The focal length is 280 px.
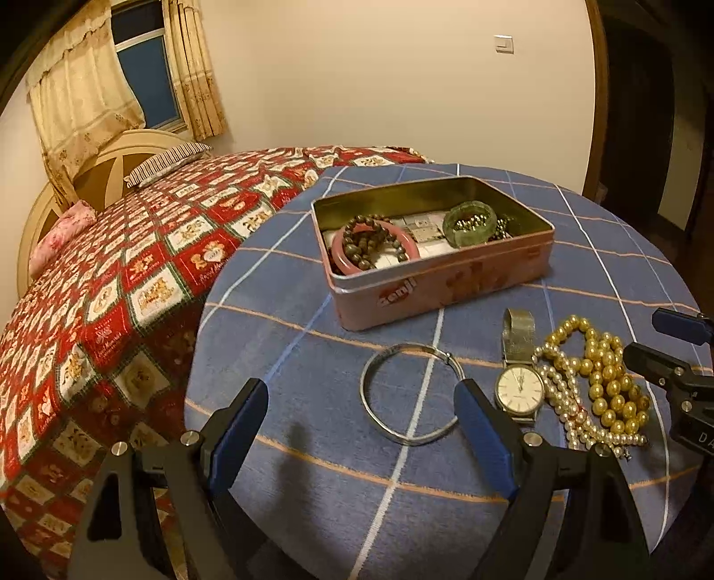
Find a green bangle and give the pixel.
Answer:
(469, 219)

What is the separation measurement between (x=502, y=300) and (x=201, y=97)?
2.388 metres

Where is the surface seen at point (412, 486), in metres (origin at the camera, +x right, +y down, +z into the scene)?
(0.025, 0.085, 0.109)

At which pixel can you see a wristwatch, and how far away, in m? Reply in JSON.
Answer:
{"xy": [520, 386], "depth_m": 0.135}

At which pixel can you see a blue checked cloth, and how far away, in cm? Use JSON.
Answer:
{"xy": [286, 339], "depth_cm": 19.1}

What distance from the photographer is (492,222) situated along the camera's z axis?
0.788ft

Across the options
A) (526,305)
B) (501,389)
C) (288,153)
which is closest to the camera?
(501,389)

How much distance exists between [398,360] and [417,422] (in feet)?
0.151

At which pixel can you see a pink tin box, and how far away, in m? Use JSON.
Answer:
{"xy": [446, 279], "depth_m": 0.188}

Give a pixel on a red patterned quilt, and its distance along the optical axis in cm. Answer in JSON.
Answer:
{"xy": [134, 268], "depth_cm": 33.1}

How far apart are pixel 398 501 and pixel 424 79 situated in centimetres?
165.5

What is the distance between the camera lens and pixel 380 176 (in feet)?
1.307

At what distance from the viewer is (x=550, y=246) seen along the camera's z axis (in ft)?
0.638

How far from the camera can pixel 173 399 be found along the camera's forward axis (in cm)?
33.3

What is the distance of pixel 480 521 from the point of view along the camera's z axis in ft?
0.291

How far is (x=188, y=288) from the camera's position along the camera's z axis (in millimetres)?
306

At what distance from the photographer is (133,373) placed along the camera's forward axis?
0.271 meters

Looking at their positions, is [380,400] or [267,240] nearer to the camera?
[380,400]

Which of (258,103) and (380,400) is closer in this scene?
(380,400)

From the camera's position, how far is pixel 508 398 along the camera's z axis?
132mm

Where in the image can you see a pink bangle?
[408,239]

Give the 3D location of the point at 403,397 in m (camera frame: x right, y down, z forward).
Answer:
(0.025, 0.053, 0.154)

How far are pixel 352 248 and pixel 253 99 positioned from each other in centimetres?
257.1
